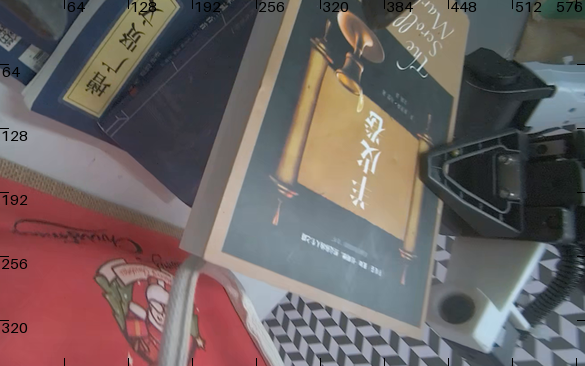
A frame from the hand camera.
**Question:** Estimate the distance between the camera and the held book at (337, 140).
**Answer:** Approx. 15.7cm.

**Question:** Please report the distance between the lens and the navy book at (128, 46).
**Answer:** Approx. 17.8cm.

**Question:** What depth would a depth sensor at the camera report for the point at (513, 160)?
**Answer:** Approx. 22.9cm.

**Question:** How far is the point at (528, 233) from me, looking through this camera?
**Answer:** Approx. 23.0cm.

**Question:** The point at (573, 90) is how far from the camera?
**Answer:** Approx. 34.2cm.

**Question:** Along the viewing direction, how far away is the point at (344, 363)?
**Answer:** Approx. 59.6cm.

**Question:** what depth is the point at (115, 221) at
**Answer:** Approx. 25.0cm.

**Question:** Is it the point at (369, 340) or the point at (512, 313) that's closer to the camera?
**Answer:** The point at (512, 313).

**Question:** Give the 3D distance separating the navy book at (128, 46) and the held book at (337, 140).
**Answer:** Approx. 14.2cm.

